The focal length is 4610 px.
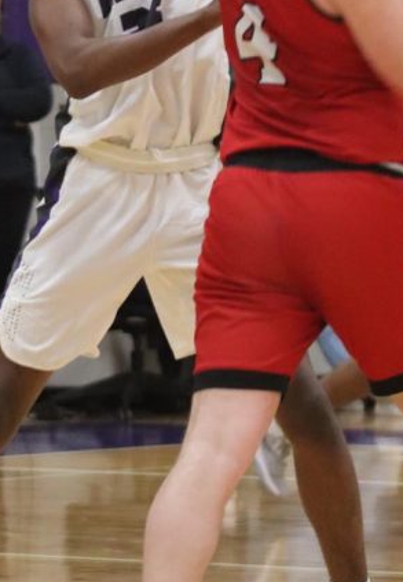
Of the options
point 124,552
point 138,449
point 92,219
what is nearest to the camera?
point 92,219

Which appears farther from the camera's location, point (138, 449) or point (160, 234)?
point (138, 449)

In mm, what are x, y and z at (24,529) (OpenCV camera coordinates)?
(-571, 765, 14862)

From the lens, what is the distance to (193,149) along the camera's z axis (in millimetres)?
9730

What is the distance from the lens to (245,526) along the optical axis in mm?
14825

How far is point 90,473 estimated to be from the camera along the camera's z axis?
58.6 ft

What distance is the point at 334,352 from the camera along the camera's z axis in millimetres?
21935

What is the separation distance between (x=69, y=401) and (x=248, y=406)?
48.3 ft

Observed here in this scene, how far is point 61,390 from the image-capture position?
2308 cm

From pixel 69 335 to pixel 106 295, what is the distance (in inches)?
7.2

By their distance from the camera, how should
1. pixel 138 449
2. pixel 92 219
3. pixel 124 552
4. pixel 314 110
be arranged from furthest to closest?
pixel 138 449 → pixel 124 552 → pixel 92 219 → pixel 314 110

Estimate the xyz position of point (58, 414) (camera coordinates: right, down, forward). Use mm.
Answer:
(-696, 602, 22454)

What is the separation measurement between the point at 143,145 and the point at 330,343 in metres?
12.3

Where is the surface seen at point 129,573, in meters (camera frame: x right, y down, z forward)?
(-0.20, 0.79, 12.92)

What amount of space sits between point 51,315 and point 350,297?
5.09ft

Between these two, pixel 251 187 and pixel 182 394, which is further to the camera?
pixel 182 394

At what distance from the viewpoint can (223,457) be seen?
26.0ft

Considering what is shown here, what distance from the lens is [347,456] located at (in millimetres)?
9276

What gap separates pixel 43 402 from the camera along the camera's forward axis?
2247 cm

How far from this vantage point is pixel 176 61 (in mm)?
9648

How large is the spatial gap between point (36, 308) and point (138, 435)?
1132 centimetres

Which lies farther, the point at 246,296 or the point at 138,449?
the point at 138,449

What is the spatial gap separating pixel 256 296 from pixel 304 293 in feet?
0.28
